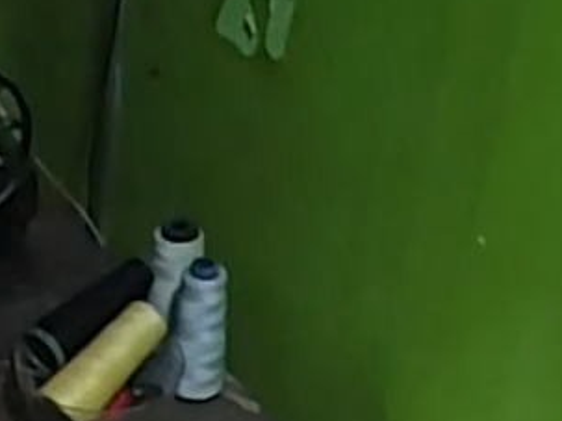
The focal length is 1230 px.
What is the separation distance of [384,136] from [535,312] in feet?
0.65

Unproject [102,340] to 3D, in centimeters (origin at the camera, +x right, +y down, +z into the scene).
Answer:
(-12.6, 9.2, 86.8)

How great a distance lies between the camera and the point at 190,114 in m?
1.08

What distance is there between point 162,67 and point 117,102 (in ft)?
0.33

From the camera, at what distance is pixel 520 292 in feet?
2.51

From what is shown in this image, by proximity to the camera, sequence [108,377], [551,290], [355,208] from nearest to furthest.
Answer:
[551,290], [108,377], [355,208]

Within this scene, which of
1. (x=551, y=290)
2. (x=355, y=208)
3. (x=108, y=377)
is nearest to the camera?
(x=551, y=290)

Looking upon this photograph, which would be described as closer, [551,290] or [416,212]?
[551,290]

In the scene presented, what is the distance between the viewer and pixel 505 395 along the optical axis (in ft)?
2.57

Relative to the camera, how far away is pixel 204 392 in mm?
947

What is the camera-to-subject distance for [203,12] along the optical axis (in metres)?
0.99

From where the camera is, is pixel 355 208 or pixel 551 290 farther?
pixel 355 208

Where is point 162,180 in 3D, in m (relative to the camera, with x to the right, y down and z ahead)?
(-0.113, -0.028, 1.163)

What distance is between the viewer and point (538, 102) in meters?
0.72

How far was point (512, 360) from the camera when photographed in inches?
30.66

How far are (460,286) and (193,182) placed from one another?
39.6 cm

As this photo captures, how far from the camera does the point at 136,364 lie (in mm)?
901

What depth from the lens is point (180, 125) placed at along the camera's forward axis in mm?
1100

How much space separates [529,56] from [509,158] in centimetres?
6.8

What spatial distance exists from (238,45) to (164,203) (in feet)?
0.81

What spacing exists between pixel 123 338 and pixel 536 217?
1.024ft

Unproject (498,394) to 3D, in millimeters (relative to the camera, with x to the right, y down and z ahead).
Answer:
(139, 118, 787)

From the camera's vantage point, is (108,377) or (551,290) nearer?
(551,290)
